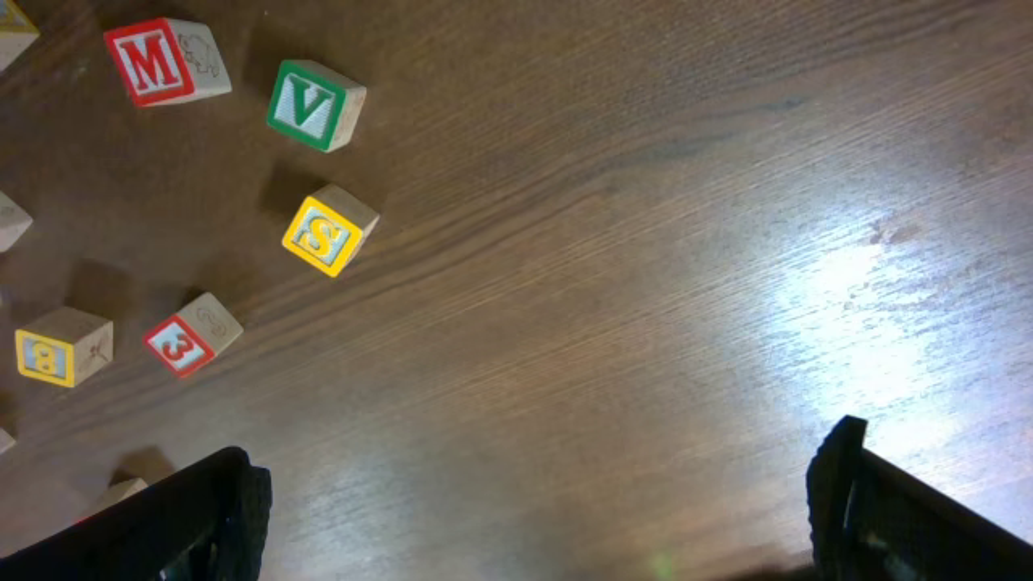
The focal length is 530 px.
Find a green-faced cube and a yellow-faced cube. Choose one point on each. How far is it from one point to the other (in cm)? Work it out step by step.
Green-faced cube: at (317, 97), depth: about 22.5 cm
Yellow-faced cube: at (334, 220), depth: about 24.7 cm
Difference across the image: about 5.0 cm
Depth difference = 24.7 - 22.5 = 2.2 cm
Straight-line distance = sqrt(difference across the image^2 + depth difference^2) = sqrt(5.0^2 + 2.2^2) = 5.5 cm
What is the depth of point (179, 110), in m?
0.26
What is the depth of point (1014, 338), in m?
0.29
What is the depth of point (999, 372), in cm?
30.3
